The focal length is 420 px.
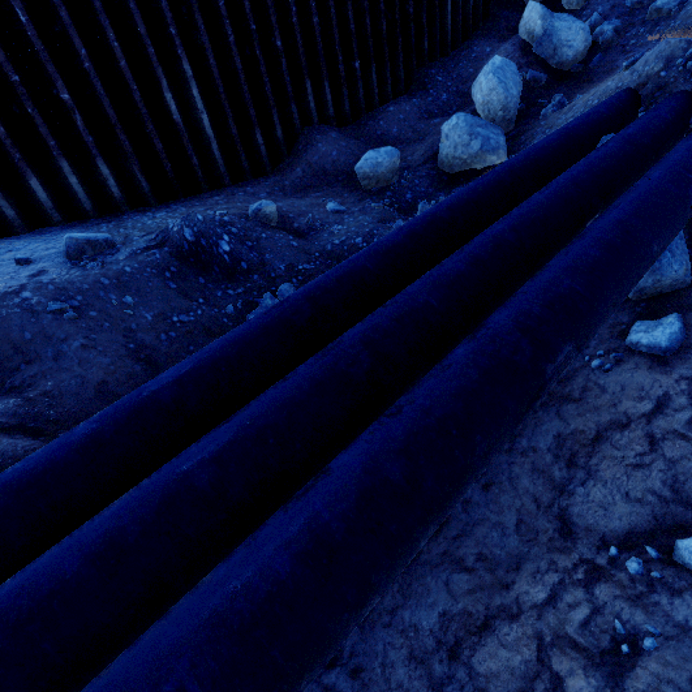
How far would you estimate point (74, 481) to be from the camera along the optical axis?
2.58 m

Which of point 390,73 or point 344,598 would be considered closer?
point 344,598

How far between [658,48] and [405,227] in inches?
253

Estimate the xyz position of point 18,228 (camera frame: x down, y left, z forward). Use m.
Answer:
(-1.75, 4.91, 6.55)

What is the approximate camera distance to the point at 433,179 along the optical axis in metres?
8.38

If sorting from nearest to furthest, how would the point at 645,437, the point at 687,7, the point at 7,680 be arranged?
1. the point at 7,680
2. the point at 645,437
3. the point at 687,7

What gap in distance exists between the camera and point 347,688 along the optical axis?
3.08 metres

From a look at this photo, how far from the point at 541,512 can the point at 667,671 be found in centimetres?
130

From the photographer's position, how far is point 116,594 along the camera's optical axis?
2.00m

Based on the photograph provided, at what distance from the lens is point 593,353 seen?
4342mm

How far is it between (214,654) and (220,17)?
9149 millimetres

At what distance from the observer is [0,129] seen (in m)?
6.07

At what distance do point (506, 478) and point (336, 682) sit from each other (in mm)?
2190

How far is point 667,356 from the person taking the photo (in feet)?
13.1

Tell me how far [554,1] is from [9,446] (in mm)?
15773

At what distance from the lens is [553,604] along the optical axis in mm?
3053

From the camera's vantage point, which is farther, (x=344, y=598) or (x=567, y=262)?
(x=567, y=262)

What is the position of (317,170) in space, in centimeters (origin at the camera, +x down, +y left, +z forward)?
(-359, 57, 878)

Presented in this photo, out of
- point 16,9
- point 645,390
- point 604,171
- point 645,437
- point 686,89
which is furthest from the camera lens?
point 686,89

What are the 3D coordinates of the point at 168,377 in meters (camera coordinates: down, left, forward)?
(0.23, 1.28, 3.06)

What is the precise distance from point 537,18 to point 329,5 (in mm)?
4889

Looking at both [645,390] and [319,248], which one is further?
[319,248]

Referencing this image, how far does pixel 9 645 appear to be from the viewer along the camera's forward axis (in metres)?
1.82
